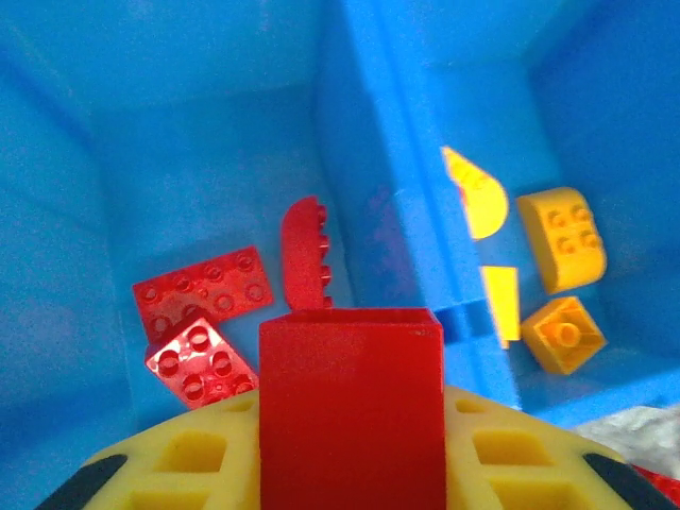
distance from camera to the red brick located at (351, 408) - 63 mm
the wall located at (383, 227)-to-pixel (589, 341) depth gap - 76 mm
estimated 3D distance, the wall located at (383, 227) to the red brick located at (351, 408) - 103 mm
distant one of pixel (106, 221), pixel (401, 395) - Pixel (106, 221)
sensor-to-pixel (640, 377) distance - 203 mm
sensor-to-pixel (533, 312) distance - 252 mm
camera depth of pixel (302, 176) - 248 mm
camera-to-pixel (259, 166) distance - 245 mm
